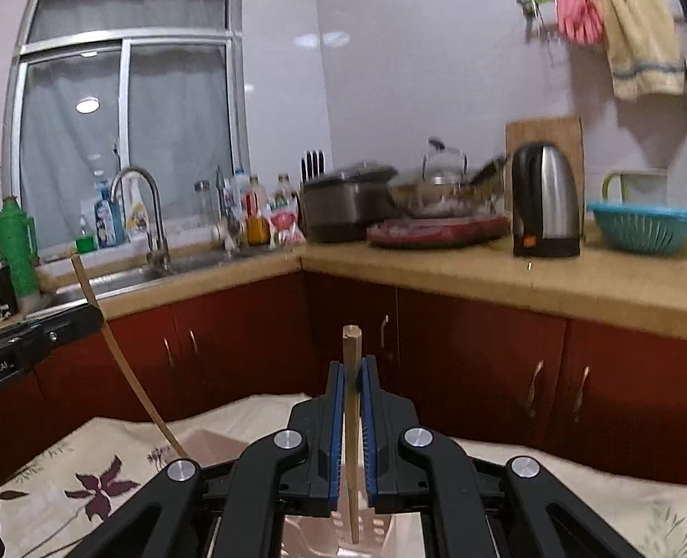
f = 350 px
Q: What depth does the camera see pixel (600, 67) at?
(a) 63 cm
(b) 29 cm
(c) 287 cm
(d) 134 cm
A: (a)
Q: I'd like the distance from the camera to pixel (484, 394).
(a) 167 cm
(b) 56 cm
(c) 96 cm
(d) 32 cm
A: (b)
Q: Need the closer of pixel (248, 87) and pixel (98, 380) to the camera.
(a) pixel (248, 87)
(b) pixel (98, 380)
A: (b)
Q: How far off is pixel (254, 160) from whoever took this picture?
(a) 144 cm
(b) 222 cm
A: (a)
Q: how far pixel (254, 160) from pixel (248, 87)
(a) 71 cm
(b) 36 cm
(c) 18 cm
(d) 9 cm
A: (b)
